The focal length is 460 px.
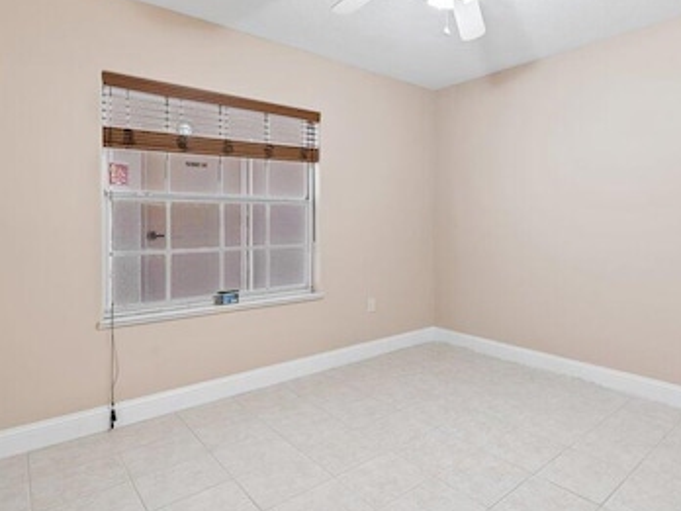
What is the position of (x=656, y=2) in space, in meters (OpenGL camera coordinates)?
(1.88, 1.51, -2.31)

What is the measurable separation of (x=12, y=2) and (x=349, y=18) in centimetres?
172

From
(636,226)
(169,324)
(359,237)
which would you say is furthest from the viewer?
(359,237)

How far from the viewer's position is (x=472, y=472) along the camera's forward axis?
7.31 feet

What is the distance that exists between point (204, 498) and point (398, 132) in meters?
3.13

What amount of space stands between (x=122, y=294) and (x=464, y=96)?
10.1 ft

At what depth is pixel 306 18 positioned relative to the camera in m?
3.06

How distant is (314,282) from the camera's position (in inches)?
156

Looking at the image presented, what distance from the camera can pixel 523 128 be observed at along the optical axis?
11.7 feet

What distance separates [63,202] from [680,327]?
3.74 m

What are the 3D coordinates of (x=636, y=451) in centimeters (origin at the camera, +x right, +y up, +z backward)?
(155, -103, -220)

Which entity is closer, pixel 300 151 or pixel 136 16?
pixel 136 16

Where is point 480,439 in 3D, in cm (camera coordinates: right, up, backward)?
(80, -102, -254)

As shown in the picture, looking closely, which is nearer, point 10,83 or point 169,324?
point 10,83

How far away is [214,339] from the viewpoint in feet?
11.5

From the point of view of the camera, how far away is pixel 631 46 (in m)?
2.71

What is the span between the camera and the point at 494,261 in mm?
3938

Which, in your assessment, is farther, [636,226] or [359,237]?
[359,237]

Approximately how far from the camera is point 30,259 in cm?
295

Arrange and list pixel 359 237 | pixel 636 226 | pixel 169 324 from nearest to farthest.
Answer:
pixel 636 226 < pixel 169 324 < pixel 359 237

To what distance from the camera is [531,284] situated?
3615mm

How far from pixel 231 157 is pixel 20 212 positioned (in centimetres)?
118

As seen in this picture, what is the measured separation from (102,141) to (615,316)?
3.46m
